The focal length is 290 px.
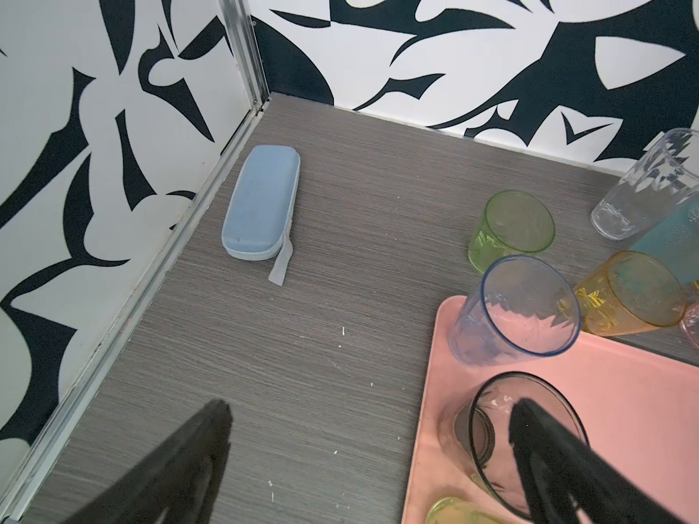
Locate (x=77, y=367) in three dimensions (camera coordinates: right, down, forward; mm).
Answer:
(-342, 123, 400)

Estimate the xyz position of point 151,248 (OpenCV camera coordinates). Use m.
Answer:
(-0.296, -0.021, 0.464)

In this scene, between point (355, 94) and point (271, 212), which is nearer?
point (271, 212)

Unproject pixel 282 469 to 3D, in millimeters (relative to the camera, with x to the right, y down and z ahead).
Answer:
(-67, 198, 315)

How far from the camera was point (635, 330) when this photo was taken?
0.301m

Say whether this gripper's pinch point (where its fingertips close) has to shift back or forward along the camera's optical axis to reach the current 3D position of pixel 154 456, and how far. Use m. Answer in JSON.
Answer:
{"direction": "back", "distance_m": 0.023}

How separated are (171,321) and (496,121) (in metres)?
0.592

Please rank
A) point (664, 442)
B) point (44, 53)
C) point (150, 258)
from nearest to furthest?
point (44, 53)
point (664, 442)
point (150, 258)

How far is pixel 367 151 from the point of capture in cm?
50.2

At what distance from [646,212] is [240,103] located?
68.7cm

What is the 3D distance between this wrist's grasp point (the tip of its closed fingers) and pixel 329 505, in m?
0.273

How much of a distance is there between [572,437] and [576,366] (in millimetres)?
363

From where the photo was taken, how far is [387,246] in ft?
1.389

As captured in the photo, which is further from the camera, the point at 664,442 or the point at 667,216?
the point at 667,216

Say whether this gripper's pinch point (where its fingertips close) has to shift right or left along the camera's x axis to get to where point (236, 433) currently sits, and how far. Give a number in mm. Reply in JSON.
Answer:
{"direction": "left", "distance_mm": 125}

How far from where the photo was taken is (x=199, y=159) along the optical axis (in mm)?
513

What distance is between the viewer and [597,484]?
2.37 inches

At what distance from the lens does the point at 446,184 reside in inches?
18.56

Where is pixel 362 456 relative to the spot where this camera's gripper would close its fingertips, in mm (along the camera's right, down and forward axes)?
(10, 144, 222)

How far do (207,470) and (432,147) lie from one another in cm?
51.9

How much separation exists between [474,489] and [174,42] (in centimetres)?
63.0

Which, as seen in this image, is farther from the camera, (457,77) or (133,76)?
(457,77)

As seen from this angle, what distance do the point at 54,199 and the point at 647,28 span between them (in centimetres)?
74.2

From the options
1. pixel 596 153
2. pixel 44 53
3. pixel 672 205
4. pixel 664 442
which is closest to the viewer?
pixel 44 53

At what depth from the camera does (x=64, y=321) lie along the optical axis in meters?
0.372

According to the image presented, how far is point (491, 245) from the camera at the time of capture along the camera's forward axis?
33.8cm

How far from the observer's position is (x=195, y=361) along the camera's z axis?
1.183 ft
